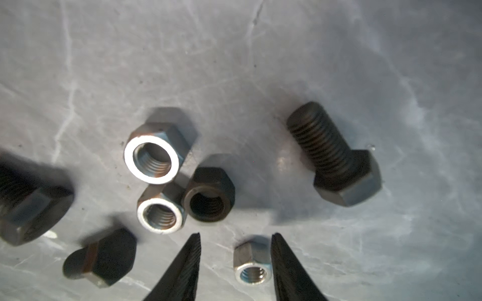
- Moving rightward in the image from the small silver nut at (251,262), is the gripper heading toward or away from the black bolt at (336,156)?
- toward
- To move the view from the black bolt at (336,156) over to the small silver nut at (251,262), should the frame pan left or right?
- left
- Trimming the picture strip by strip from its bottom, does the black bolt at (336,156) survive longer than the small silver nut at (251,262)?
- yes
